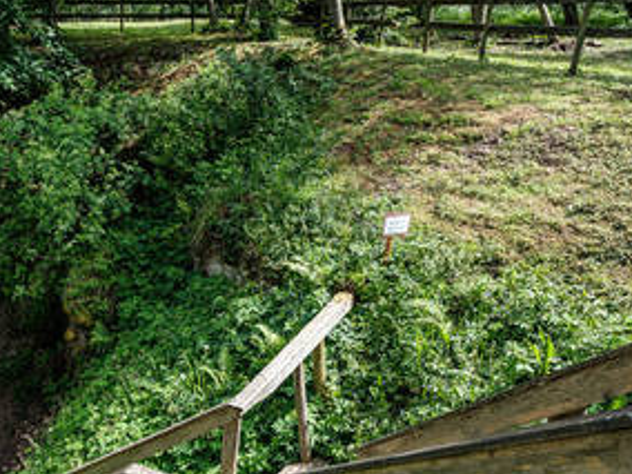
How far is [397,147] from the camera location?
385 inches

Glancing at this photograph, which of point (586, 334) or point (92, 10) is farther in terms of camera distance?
point (92, 10)

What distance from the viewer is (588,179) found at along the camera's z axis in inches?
334

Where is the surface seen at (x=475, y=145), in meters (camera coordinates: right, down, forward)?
(1.99, -1.25, 9.63)

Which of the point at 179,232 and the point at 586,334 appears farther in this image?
the point at 179,232

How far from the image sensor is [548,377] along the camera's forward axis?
252 centimetres

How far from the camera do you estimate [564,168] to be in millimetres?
8801

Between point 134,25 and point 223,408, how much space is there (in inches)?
815

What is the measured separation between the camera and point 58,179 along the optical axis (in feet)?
26.9

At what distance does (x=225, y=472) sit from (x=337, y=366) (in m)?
2.05

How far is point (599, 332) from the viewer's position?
20.6 ft

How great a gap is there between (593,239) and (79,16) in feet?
54.6

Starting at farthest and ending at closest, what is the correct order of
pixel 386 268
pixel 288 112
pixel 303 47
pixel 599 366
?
pixel 303 47 > pixel 288 112 > pixel 386 268 > pixel 599 366

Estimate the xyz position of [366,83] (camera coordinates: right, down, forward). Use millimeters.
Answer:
(734, -2819, 12257)

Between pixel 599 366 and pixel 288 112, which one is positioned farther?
pixel 288 112

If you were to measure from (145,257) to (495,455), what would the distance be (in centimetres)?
749

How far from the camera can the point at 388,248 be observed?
276 inches

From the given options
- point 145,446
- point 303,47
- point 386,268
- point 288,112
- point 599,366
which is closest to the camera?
point 599,366

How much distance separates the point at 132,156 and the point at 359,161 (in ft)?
12.4

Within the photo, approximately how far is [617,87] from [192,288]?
23.4 ft

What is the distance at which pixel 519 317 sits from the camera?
21.5 feet

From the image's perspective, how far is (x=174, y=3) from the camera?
60.1ft

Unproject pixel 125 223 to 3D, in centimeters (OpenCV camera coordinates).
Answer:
(-291, -21, 913)
